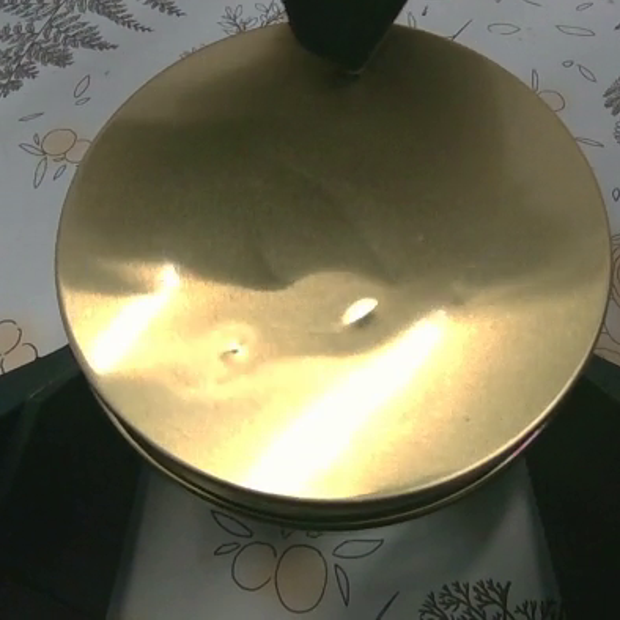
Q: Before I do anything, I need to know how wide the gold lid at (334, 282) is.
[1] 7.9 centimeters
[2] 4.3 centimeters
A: 1
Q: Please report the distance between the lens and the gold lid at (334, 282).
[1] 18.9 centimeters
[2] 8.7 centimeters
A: 2
